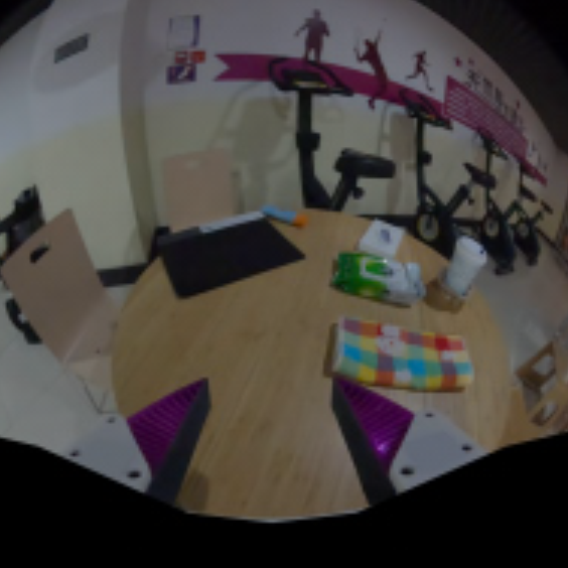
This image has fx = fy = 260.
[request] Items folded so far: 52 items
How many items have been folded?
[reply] 52 items have been folded so far.
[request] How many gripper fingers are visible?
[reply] There are two gripper fingers visible.
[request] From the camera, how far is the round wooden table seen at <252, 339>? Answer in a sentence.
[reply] The camera's distance to the round wooden table seen at <252, 339> comes out to 45.3 centimeters.
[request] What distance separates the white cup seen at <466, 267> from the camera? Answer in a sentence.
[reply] The z-distance from the camera to the white cup seen at <466, 267> is 50.7 centimeters.
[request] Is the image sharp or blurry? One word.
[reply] Blurry
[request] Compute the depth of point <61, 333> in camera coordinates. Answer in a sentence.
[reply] The depth of point <61, 333> is 66.5 centimeters.
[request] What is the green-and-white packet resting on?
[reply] The wooden table
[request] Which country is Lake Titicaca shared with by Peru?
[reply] Peru shares Lake Titicaca with Bolivia.
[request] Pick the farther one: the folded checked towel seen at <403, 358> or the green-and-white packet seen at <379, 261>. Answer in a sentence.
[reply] Comparing how far the folded checked towel seen at <403, 358> and the green-and-white packet seen at <379, 261> are from the camera, the farther is the green-and-white packet.
